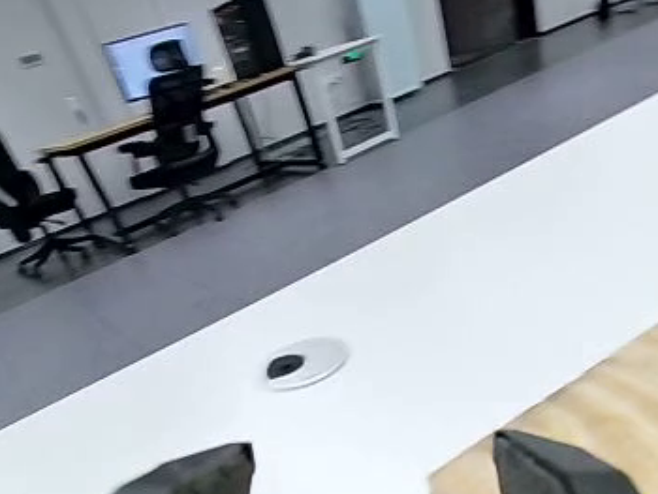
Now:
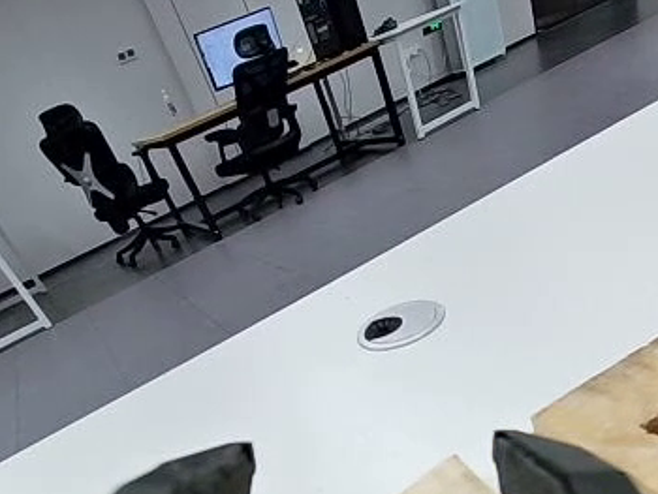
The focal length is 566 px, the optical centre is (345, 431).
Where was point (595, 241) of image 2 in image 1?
[495, 284]
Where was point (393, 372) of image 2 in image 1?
[296, 414]
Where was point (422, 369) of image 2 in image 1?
[323, 413]
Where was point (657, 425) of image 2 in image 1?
hidden
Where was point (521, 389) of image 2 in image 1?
[421, 439]
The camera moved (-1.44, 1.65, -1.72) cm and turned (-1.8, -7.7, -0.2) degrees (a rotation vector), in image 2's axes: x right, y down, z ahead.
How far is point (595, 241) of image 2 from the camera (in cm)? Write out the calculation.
In image 1: (495, 284)
Lens distortion: small
With the camera's turn undone = (495, 284) rotated by (1.8, 7.7, 0.2) degrees = (582, 258)
Shift in y = 258 - 241 = 17 px
Pixels from centre = 258 - 431 = -173 px
Depth = (focal length × move down - pixels from centre × move ahead) / shift = (566 × 1.65 - (-173) × (-1.72)) / 17 = (933.9 - 297.56) / 17 = 636.34 / 17 = 37.4 cm
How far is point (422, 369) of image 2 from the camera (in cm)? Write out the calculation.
In image 1: (323, 413)
Lens distortion: small
With the camera's turn undone = (323, 413) rotated by (1.8, 7.7, 0.2) degrees = (399, 395)
Shift in y = 395 - 369 = 26 px
Pixels from centre = 395 - 431 = -36 px
Depth = (focal length × move down - pixels from centre × move ahead) / shift = (566 × 1.65 - (-36) × (-1.72)) / 26 = (933.9 - 61.92) / 26 = 871.98 / 26 = 33.5 cm
